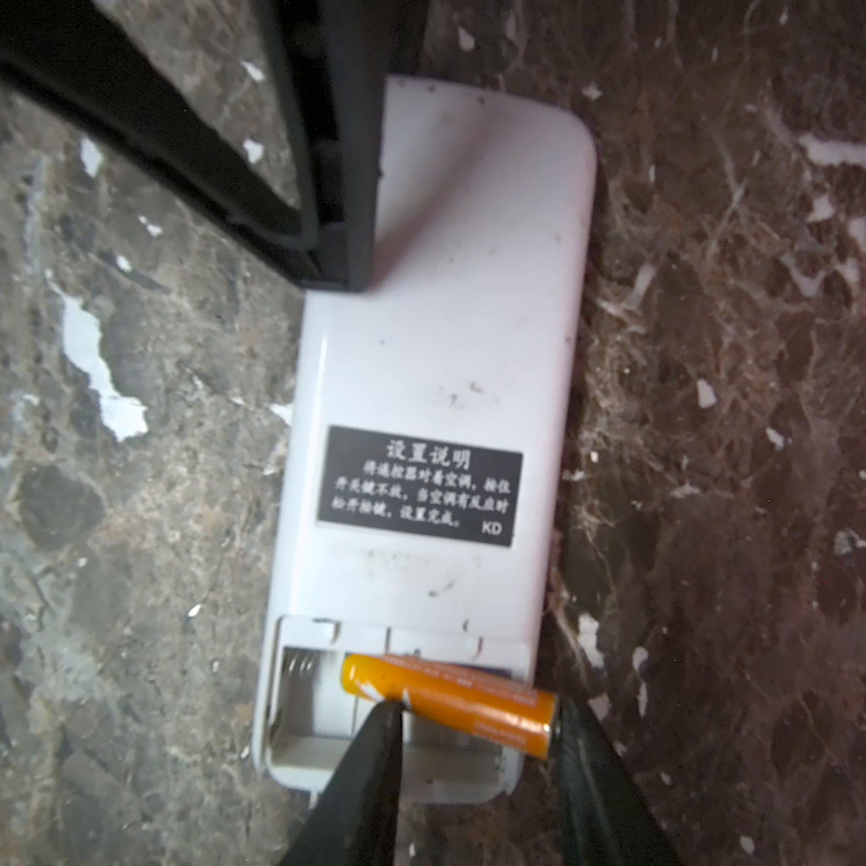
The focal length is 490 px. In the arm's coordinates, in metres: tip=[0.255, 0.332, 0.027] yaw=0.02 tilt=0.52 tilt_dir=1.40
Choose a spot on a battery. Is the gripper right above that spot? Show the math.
Battery: pixel (448, 693)
Going straight down, the gripper lands at: (469, 727)
Gap right in the image ≈ -0.005 m
Gap up in the image ≈ 0.007 m
Image right, in the arm's axes = (cos(yaw), sin(yaw)) = (cos(0.02), sin(0.02)) = (1.000, 0.020)
Image up, in the arm's axes = (-sin(yaw), cos(yaw)) = (-0.020, 1.000)
Move = gap right × image right + gap up × image up = -0.005 × (1.000, 0.020) + 0.007 × (-0.020, 1.000) = (-0.005, 0.007) m
Goal = tip + move = (0.255, 0.332) + (-0.005, 0.007) = (0.250, 0.339) m
Distance to move = √((-0.005)² + 0.007²) = 0.009 m
Lined up (within 0.02 m)? 0.009 < 0.02, so yes
